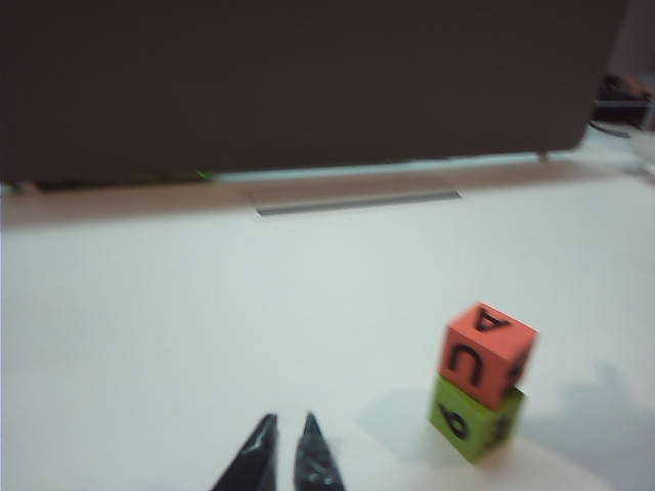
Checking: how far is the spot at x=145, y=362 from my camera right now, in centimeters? 42.9 cm
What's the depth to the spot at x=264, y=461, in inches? 3.2 in
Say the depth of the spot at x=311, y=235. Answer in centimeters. 66.1 cm
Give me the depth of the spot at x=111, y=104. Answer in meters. 0.661 m
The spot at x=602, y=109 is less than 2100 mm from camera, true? yes
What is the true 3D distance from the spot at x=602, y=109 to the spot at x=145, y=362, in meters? 1.402 m
